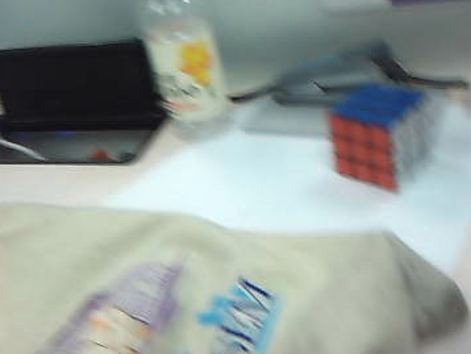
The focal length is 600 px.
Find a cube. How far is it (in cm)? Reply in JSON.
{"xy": [382, 128], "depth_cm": 45.1}
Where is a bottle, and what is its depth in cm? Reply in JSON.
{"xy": [180, 44], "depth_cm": 56.6}
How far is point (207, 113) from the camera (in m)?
0.60
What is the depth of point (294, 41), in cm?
63.4
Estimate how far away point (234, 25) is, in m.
0.65
